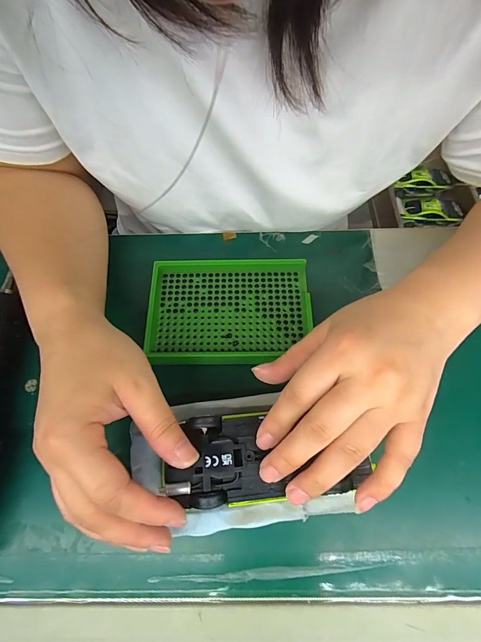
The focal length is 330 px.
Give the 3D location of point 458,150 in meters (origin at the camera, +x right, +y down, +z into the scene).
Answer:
(0.174, -0.137, 0.261)

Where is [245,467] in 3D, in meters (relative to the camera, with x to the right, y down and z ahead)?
(0.003, 0.090, 0.199)

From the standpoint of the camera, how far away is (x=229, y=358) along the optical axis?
0.27 metres

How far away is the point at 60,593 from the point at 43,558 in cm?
2.5

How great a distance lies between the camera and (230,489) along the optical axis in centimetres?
19.5

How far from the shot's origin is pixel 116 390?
183mm

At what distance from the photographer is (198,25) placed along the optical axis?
171 millimetres

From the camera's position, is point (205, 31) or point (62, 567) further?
point (62, 567)

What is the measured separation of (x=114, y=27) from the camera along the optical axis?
0.564 feet

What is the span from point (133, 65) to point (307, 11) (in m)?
0.10

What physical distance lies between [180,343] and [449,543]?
0.24 meters

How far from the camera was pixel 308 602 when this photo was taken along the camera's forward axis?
214mm

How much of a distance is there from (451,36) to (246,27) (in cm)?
11.9

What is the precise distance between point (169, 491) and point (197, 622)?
0.09 m

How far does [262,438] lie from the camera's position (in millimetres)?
201

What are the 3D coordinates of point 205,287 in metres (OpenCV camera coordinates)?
(-0.031, -0.030, 0.296)

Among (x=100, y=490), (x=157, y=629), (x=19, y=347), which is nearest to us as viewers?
(x=100, y=490)

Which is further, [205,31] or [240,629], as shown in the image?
[240,629]

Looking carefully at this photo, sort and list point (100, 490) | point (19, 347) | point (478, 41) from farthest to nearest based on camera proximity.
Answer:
point (19, 347)
point (478, 41)
point (100, 490)

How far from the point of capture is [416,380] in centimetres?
17.7

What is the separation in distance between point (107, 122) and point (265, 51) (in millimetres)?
120

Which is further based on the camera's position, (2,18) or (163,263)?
(163,263)

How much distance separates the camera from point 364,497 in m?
0.18
